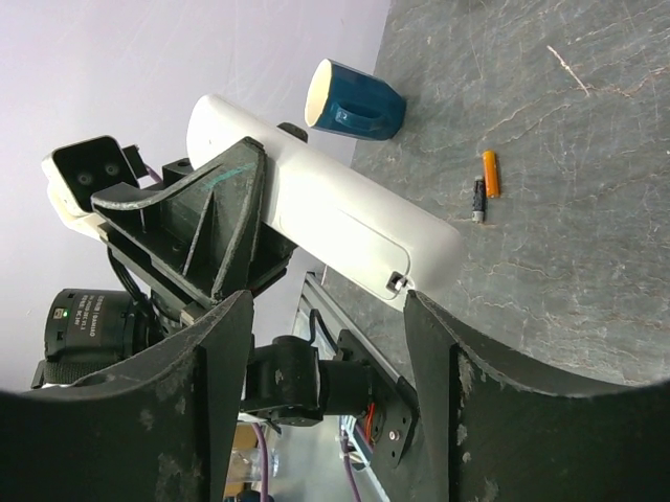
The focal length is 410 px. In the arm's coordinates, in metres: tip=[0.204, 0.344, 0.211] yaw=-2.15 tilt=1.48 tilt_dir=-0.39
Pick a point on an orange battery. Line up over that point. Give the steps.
Orange battery: at (492, 185)
Where the gripper would land: (659, 349)
Offset right in the image ~ -0.074 m
Offset up in the image ~ 0.158 m
Image right, in the arm's axes = (cos(yaw), sin(yaw)) = (cos(-2.15), sin(-2.15)) = (-0.547, -0.837)
Image up, in the arm's axes = (-sin(yaw), cos(yaw)) = (0.837, -0.547)
Move = offset right * image right + offset up * image up = -0.074 * (-0.547, -0.837) + 0.158 * (0.837, -0.547) = (0.173, -0.024) m
New position = tip + move = (0.204, 0.344) + (0.173, -0.024) = (0.377, 0.320) m
Distance to move = sqrt(0.173**2 + (-0.024)**2) = 0.175 m
Lined up before moving (within 0.02 m)? 0.175 >= 0.02, so no
